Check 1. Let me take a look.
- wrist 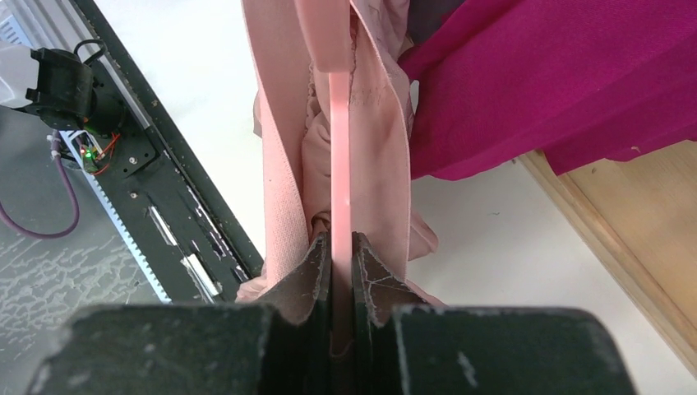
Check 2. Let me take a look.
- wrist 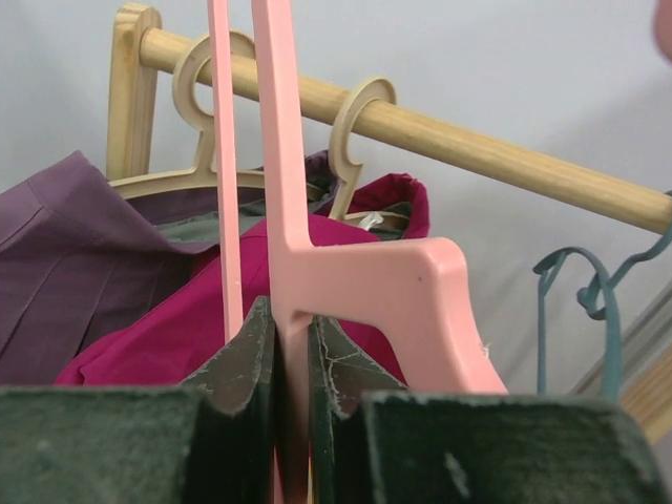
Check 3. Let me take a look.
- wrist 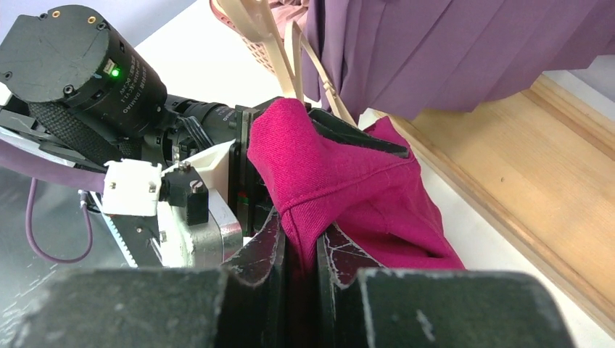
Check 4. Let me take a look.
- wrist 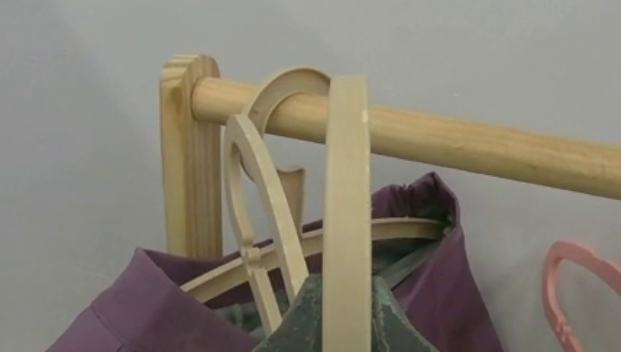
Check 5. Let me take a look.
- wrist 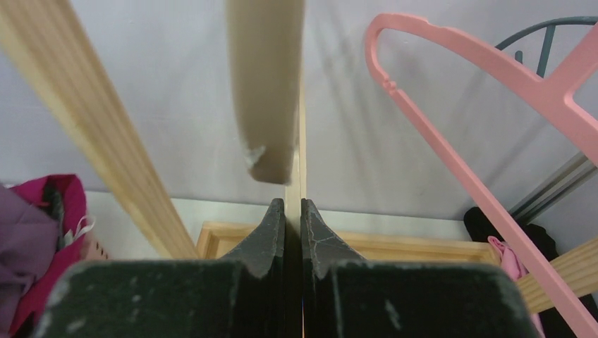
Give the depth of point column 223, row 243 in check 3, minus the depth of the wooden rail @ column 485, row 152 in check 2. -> -0.201 metres
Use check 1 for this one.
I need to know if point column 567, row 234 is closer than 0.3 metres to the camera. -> nope
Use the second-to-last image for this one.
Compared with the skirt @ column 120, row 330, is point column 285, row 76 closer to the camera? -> nope
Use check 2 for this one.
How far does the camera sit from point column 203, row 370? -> ~0.084 metres
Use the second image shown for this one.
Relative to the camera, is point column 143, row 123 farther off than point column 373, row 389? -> yep
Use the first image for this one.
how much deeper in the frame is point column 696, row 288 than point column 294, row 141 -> ~0.285 metres
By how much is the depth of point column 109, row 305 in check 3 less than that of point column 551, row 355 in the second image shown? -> 0.659 metres
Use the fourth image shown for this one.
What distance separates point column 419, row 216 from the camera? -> ~0.495 metres
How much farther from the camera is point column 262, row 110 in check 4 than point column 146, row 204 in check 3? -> 0.255 metres
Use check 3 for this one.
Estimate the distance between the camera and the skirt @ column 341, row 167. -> ~0.110 metres
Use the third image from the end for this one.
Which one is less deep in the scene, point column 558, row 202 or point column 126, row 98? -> point column 126, row 98
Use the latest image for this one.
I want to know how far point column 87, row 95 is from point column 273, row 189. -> ~0.456 metres
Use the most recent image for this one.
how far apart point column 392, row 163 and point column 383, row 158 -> ~0.025 metres
